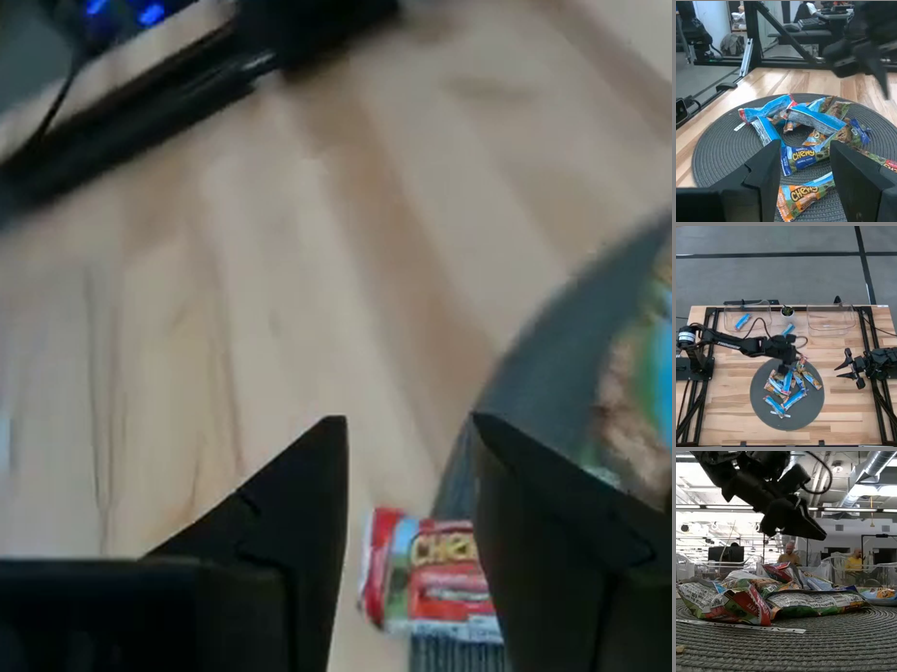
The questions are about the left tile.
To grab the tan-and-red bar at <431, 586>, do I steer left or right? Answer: Right.
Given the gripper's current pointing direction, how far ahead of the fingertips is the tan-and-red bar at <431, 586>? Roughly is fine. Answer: About 0.06m.
